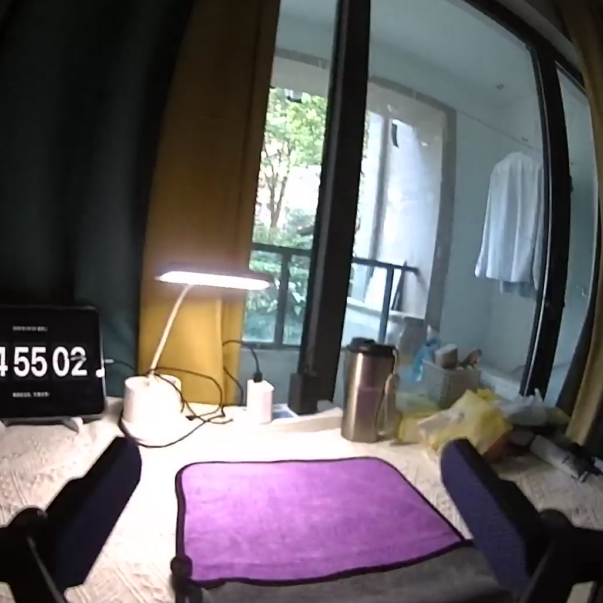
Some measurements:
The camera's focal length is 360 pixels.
**Question:** Depth reading at the lit white lamp? (in cm) A rough figure will do.
**Answer:** 51 centimetres.

**Question:** Which of these is closer to the viewer: the desk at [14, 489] or the tablet clock?
**Answer:** The desk.

**Question:** Looking at the steel tumbler, how wide is it? (in cm) A rough figure will do.
**Answer:** 8 centimetres.

**Question:** Tell me: the steel tumbler or the towel, which is nearer the camera?
**Answer:** The towel.

